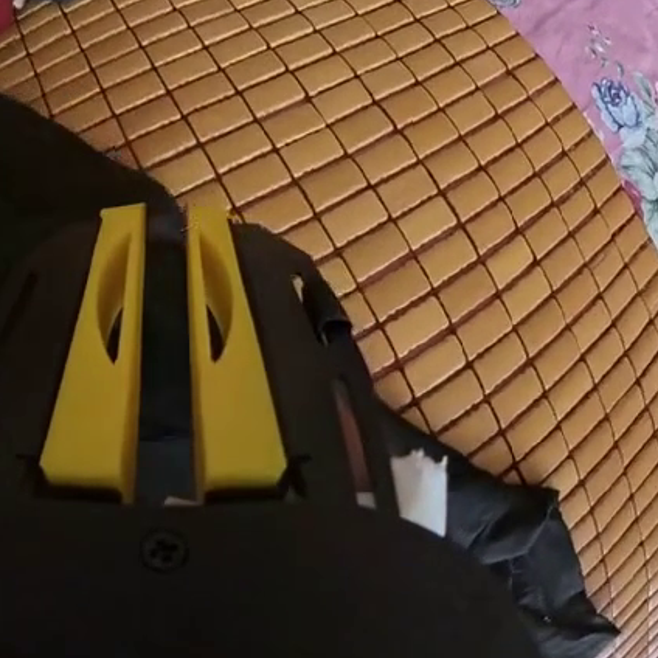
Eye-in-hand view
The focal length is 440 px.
Q1. What distance separates the spot at (70, 443) from the camera, in metres? Use a full sentence.
A1. The picture puts the spot at (70, 443) at a depth of 0.059 m.

Q2. Can you tell how far the spot at (360, 165) is from the camera, in metres? Use a full sentence.
A2. The distance between the lens and the spot at (360, 165) is 0.302 m.

Q3. Where along the depth axis is the spot at (388, 163), counting from the camera, in metres? Use a full sentence.
A3. The distance from the camera to the spot at (388, 163) is 0.306 m.

Q4. Please tell me the depth of the spot at (461, 179) as seen from the camera. (in metres) Use a full sentence.
A4. The range from the camera to the spot at (461, 179) is 0.318 m.

Q5. how far the spot at (360, 165) from the spot at (539, 332)
(in metres) Use a full sentence.
A5. The straight-line distance between the spot at (360, 165) and the spot at (539, 332) is 0.180 m.

Q6. So how far away from us is the spot at (399, 323) in this picture, in metres? Use a full sentence.
A6. Relative to the camera, the spot at (399, 323) sits at a depth of 0.299 m.

Q7. Calculate the distance from the spot at (399, 323) to the spot at (70, 443). (in metres) Use a full sentence.
A7. A straight line from the spot at (399, 323) to the spot at (70, 443) would be 0.255 m long.

Q8. How far off is the spot at (539, 332) from whoever took this picture, in metres? Use a full sentence.
A8. In camera coordinates, the spot at (539, 332) has a depth of 0.322 m.

